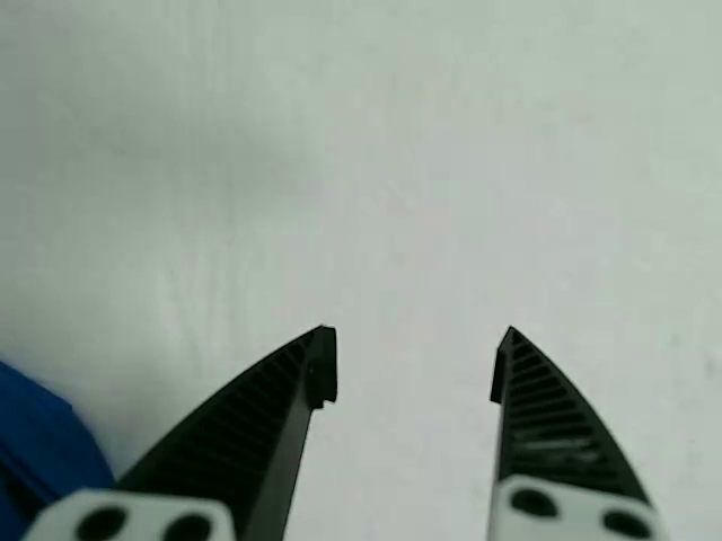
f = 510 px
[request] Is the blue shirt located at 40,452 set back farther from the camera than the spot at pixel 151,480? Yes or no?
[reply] yes
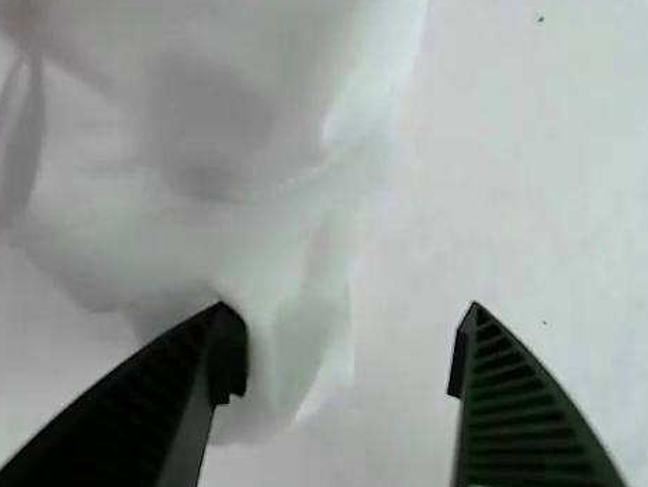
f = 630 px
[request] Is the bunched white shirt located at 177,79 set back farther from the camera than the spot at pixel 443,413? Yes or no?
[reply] no
